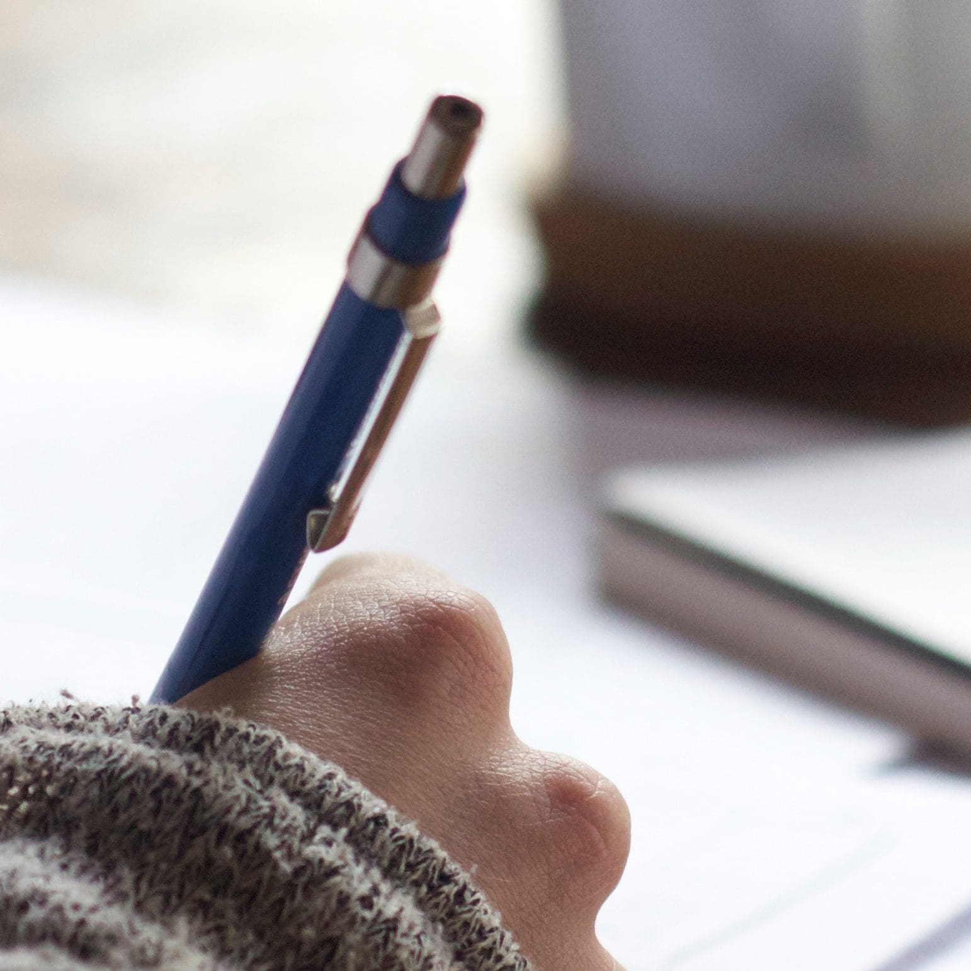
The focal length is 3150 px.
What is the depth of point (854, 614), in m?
0.57
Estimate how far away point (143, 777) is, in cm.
38.5
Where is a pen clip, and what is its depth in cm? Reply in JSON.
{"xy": [374, 439], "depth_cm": 41.7}
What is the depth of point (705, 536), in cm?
59.6
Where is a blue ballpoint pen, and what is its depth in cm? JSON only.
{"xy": [334, 403], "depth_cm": 41.0}
